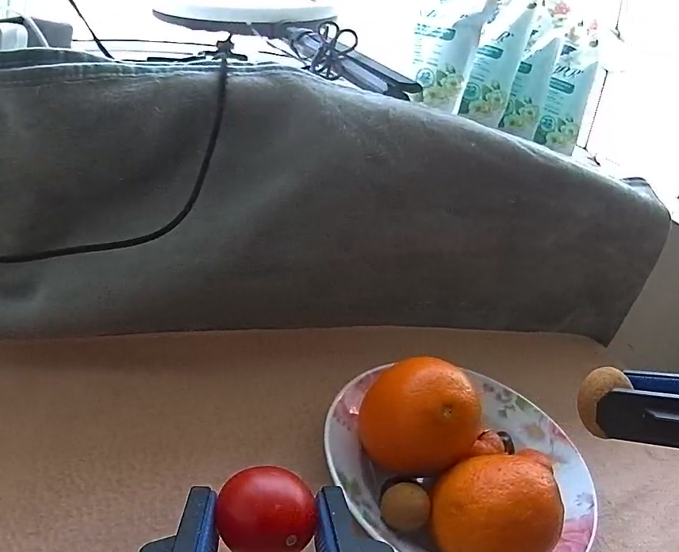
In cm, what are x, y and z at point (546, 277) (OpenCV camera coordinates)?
(19.7, -0.6, 43.8)

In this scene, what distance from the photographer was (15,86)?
0.682 ft

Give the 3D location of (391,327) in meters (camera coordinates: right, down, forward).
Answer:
(0.043, 0.042, 0.399)

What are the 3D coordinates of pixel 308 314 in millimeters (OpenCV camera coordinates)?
(-22, 27, 347)

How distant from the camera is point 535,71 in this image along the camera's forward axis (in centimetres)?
54.0

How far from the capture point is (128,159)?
0.260 metres

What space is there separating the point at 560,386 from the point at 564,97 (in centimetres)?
38.2

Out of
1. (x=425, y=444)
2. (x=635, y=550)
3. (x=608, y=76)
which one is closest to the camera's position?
(x=425, y=444)

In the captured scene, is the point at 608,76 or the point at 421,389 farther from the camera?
the point at 608,76

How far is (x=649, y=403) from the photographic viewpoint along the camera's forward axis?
5.82 inches

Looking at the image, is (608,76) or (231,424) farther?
(608,76)

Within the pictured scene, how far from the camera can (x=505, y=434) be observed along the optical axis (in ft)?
0.994

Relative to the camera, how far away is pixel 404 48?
1.778 feet

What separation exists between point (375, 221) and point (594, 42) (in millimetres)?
465

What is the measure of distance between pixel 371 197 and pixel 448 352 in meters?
0.154

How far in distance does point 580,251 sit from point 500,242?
10.9 cm

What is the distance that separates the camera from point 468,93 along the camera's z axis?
0.547 metres

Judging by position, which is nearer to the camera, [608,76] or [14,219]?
[14,219]

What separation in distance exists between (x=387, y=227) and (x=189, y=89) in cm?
15.9

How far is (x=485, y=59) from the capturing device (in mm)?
527

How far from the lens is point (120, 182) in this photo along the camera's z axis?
26.3 centimetres

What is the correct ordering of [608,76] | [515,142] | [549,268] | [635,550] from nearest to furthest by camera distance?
1. [635,550]
2. [515,142]
3. [549,268]
4. [608,76]

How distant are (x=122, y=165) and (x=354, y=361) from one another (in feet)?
0.687
